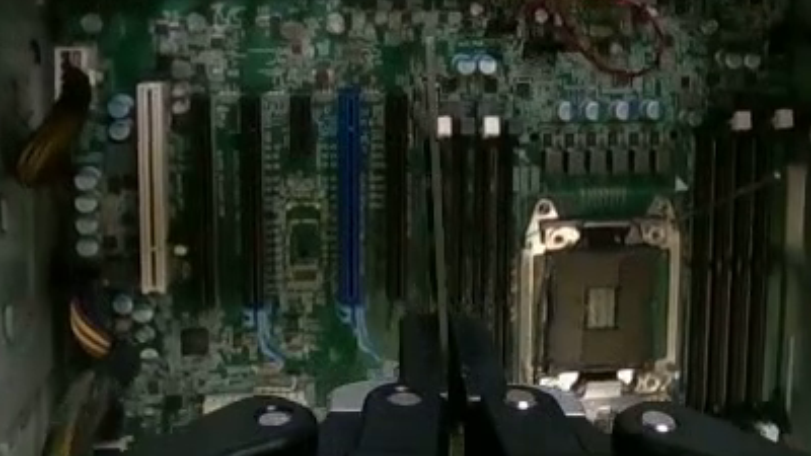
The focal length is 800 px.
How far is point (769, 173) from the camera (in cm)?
37.4
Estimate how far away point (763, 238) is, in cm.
37.7
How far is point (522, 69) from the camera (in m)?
0.36
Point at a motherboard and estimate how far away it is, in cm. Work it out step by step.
Location: (309, 165)
Edge pixels: (70, 208), (693, 161)
Apparent size = √((693 − 70)² + (208 − 161)²) = 625 px
Actual size ≈ 27.6 cm
Depth = focal length × actual size / apparent size = 800 × 27.6 / 625 = 35.3 cm
